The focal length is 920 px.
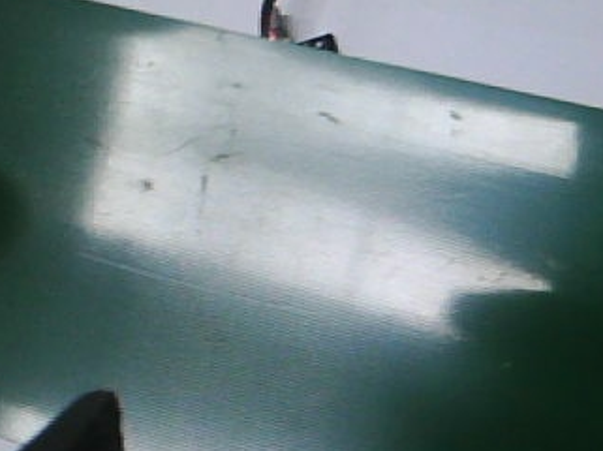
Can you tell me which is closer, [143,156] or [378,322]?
[378,322]

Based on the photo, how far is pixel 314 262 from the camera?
0.916ft

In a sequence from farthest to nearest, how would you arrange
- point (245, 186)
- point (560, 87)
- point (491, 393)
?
point (560, 87) > point (245, 186) > point (491, 393)

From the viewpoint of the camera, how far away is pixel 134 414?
0.946ft

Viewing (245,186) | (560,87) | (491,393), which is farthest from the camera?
(560,87)

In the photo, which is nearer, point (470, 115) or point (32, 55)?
point (470, 115)

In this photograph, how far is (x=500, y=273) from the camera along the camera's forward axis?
266 millimetres

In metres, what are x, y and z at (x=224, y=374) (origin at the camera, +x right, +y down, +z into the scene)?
(-0.023, 0.045, 0.283)

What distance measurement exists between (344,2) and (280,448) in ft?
0.566

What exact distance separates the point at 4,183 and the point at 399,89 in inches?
5.04

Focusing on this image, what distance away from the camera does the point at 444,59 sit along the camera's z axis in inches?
13.54

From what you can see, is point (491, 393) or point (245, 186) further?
point (245, 186)

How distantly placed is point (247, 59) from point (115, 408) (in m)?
0.190

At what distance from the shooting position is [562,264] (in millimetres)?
261

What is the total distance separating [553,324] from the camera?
0.856 ft

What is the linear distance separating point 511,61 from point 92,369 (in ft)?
0.600

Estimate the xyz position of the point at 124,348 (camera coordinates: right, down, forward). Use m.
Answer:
(-0.054, 0.038, 0.290)

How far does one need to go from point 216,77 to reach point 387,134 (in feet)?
0.187

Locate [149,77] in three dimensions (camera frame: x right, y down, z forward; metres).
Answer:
(-0.048, -0.046, 0.295)

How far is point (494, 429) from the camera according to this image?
263 mm

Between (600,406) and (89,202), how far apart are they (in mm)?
166

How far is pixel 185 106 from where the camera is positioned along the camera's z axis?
0.292 metres

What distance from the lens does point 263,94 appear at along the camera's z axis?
0.286m
